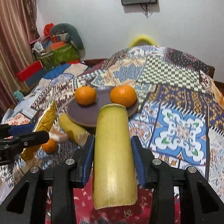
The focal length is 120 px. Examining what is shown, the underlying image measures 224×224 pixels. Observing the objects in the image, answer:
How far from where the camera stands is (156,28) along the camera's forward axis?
1.04 meters

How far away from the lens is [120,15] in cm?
106.8

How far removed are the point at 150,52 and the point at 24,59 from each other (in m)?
1.76

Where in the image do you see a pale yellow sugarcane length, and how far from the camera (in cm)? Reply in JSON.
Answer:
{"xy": [113, 156], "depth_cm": 9.1}

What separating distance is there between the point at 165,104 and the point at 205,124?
0.12m

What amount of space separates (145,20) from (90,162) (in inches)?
57.41

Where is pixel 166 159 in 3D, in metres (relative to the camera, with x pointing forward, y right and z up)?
(0.186, 0.096, -0.085)

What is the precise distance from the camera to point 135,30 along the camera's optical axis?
1.15 metres

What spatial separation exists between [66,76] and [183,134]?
3.212 ft

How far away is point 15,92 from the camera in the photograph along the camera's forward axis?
4.351 feet

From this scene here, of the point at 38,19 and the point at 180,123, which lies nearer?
the point at 180,123

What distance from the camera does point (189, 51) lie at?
103.9 cm

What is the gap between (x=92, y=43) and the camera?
4.887 ft

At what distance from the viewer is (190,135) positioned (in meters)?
0.22

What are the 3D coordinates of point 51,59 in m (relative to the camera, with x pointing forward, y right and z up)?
(1.388, -0.832, 0.716)

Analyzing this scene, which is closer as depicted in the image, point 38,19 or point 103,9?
point 103,9

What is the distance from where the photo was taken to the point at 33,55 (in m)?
1.46

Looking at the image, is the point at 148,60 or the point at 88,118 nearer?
the point at 88,118
